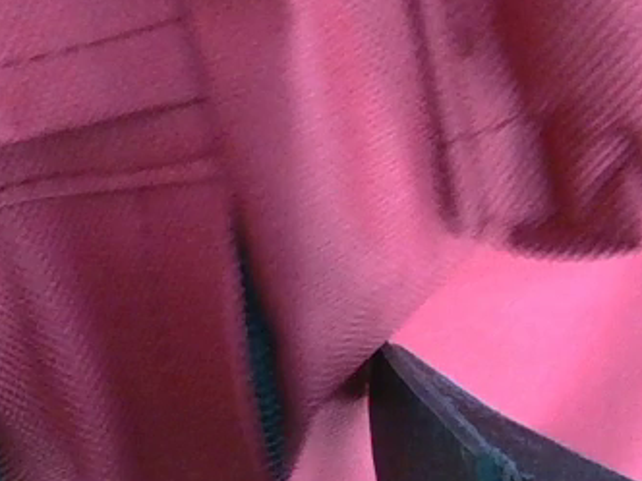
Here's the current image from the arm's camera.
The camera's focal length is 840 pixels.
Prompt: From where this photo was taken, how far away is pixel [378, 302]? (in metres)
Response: 0.135 metres

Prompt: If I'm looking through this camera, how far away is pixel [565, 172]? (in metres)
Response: 0.136 metres

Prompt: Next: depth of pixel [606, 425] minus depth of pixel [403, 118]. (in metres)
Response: 0.106 metres

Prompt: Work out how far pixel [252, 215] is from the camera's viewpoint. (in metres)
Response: 0.121 metres

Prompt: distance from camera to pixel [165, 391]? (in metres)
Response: 0.126 metres

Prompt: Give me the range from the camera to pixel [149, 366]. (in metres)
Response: 0.125 metres

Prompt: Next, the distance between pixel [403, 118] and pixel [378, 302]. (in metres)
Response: 0.029 metres

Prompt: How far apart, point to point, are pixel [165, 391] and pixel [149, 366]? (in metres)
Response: 0.005 metres

